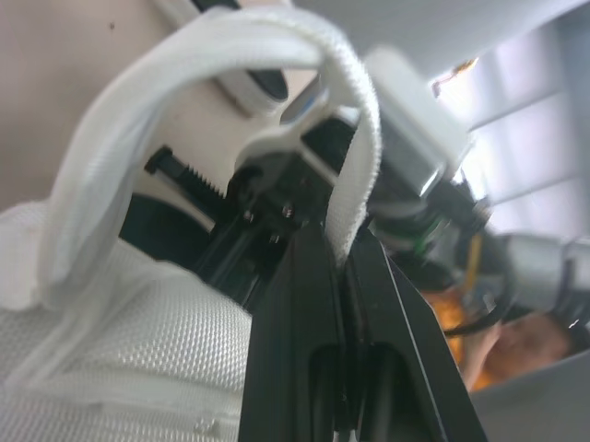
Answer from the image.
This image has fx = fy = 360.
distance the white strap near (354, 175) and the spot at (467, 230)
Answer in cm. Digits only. 8
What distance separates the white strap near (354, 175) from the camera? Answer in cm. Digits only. 7
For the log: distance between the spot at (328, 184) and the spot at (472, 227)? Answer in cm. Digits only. 6
